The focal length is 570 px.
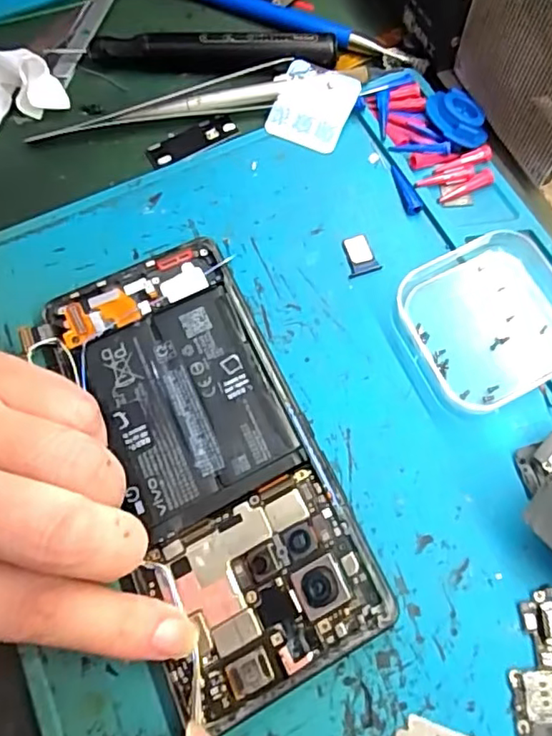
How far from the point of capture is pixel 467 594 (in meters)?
0.20

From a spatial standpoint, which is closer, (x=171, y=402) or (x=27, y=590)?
(x=27, y=590)

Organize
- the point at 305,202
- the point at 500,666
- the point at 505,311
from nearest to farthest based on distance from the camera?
the point at 500,666 < the point at 505,311 < the point at 305,202

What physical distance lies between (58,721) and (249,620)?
0.212 ft

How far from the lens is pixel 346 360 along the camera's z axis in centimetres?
23.0

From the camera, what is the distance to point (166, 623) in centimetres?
19.6

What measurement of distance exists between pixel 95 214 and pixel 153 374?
8.5 centimetres

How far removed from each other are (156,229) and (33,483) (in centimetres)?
12.5

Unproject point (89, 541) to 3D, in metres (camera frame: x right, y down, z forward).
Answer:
(-0.049, 0.045, 0.170)

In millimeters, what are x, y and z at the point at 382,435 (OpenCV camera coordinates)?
(42, 25, 220)

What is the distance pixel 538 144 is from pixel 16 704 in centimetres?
28.1

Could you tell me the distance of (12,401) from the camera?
190 millimetres

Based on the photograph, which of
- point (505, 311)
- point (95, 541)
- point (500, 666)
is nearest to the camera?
point (95, 541)

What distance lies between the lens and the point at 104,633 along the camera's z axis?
0.19 m

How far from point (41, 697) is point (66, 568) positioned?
0.214 feet

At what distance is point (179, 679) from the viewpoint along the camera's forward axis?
0.653 feet

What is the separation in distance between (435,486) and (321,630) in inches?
2.44

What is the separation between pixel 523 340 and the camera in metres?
0.22

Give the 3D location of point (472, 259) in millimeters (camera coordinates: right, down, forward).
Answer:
(84, -47, 229)

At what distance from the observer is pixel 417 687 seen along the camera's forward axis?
0.20 metres

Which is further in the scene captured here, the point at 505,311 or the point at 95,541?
the point at 505,311

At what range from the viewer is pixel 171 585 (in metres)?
0.21

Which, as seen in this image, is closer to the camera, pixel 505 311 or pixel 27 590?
pixel 27 590
